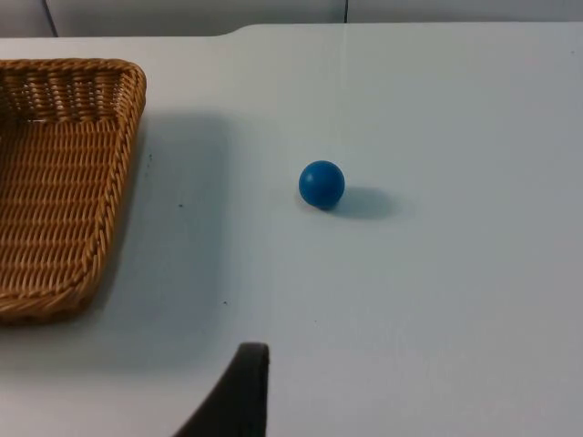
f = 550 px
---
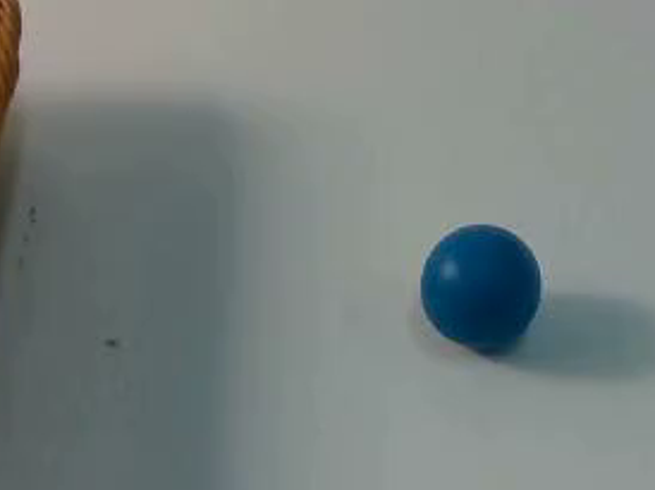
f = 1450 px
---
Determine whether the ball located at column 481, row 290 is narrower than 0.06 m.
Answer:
yes
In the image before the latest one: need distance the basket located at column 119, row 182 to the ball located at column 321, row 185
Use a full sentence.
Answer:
The vector from the basket located at column 119, row 182 to the ball located at column 321, row 185 has a length of 0.175 m.
